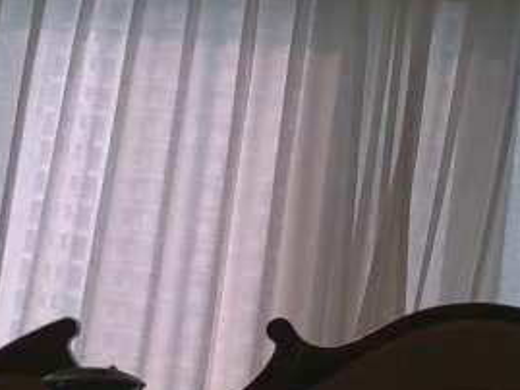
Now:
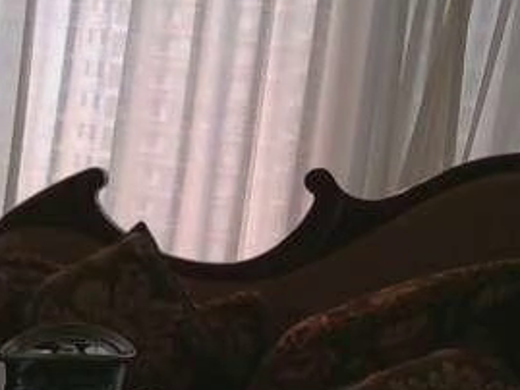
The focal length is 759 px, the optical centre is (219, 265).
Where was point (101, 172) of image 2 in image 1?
[74, 322]
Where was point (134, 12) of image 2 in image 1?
[104, 186]
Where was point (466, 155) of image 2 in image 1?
[416, 308]
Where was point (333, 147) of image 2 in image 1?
[291, 310]
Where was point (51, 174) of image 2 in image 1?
[21, 330]
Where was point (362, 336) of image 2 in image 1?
out of view
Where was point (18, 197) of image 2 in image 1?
out of view
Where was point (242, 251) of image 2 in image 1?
out of view
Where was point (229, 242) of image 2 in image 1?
out of view
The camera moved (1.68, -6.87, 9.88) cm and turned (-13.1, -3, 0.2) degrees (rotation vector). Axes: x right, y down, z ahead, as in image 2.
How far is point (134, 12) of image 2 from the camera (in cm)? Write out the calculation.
Same point in image 1: (104, 186)
Lens distortion: small
Without the rotation = (104, 186) rotated by (13.1, 3, -0.2) degrees = (139, 5)
Shift in y = 5 - 12 = -7 px, too small to triangulate
Depth by eye ≈ 236.6 cm
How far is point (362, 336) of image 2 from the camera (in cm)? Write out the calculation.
Same point in image 1: out of view, so can't triangulate
Depth by eye ≈ 144.7 cm
